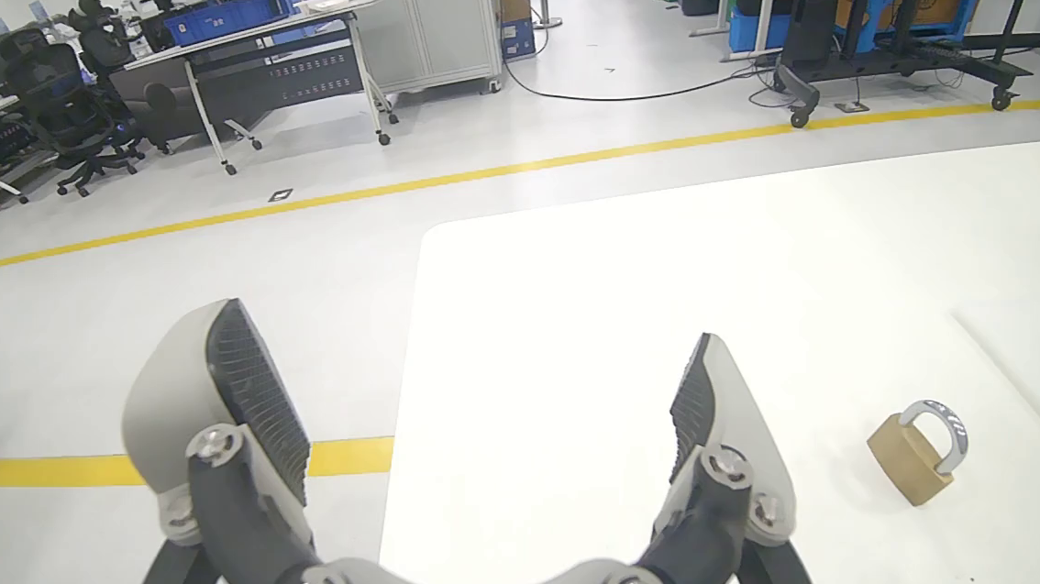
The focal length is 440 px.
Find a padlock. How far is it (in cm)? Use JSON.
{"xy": [911, 457], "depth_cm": 23.9}
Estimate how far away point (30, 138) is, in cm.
340.8
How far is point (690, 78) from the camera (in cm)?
262.5
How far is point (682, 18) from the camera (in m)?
3.710
